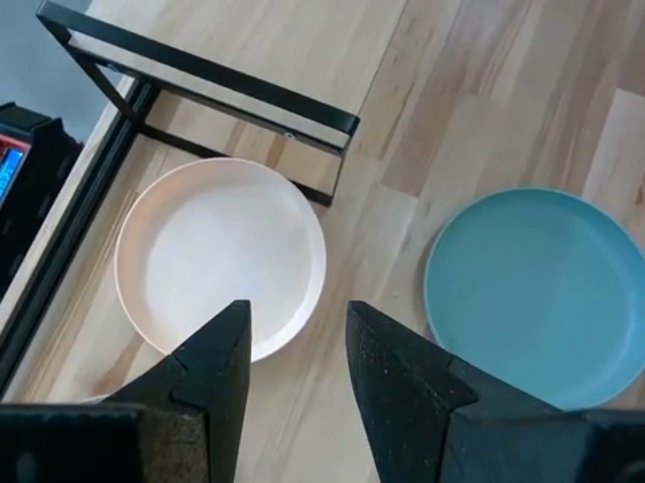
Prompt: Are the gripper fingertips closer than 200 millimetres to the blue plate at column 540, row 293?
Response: Nope

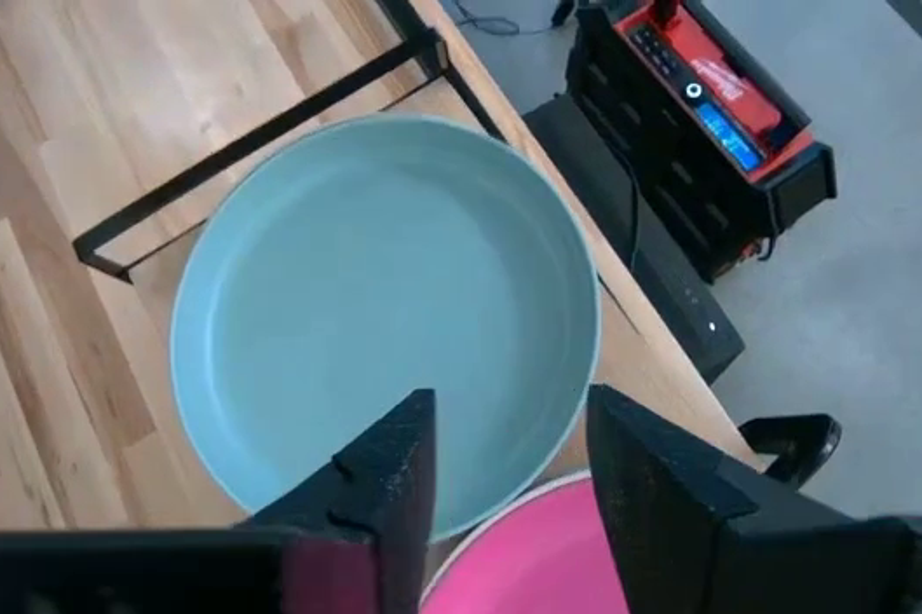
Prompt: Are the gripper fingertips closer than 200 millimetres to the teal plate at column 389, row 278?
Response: Yep

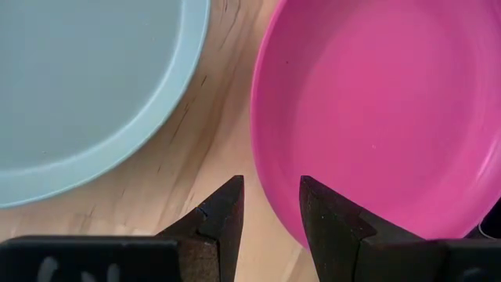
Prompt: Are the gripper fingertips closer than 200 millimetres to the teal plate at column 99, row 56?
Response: Yep

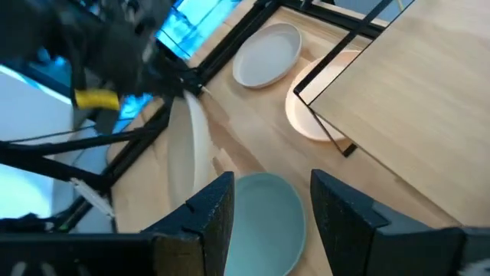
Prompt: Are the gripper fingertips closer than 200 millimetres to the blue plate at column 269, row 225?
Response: Nope

